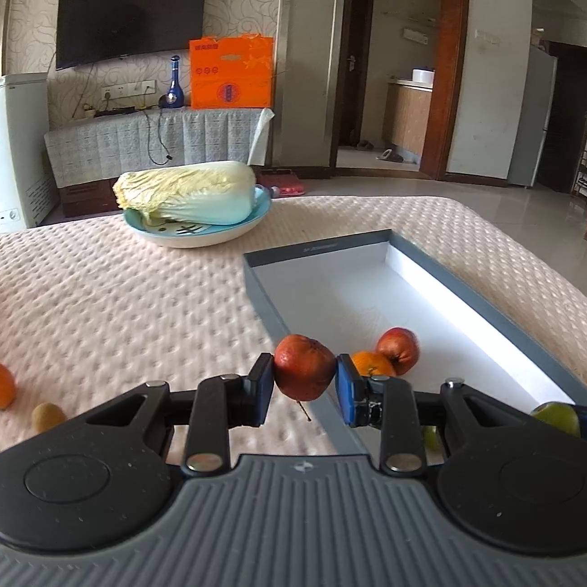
Q1. Express, in the camera's frame, the shift needed to bring the red fruit at x=305, y=367 to the location of the green fruit at x=558, y=414: left/right, up/down, forward/back. I need it in cm. Use signs: + is left and down and forward.
A1. -9.4, +1.4, -4.4

Q2. Does the red fruit at x=305, y=367 span less than 1 centimetre in width? (yes/no)
A2. no

Q3. Looking at this image, is the round orange at x=370, y=363 placed to the right or the left of the green fruit at x=558, y=414?
A3. left

Q4. Look at the green fruit at x=558, y=414. Is the round orange at x=370, y=363 farther from the camera than that, or closer?
A4. farther

